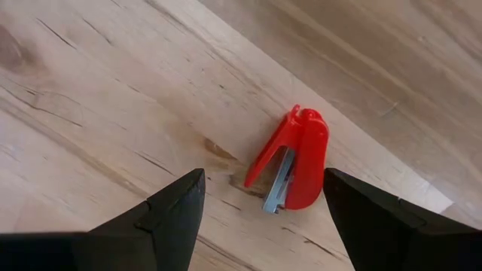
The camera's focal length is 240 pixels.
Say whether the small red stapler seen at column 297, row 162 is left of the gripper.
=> no
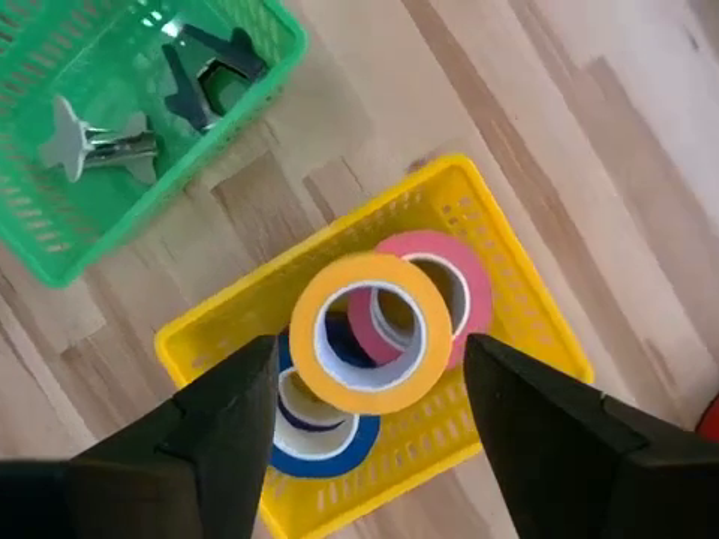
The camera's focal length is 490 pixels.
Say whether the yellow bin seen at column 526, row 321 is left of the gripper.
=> no
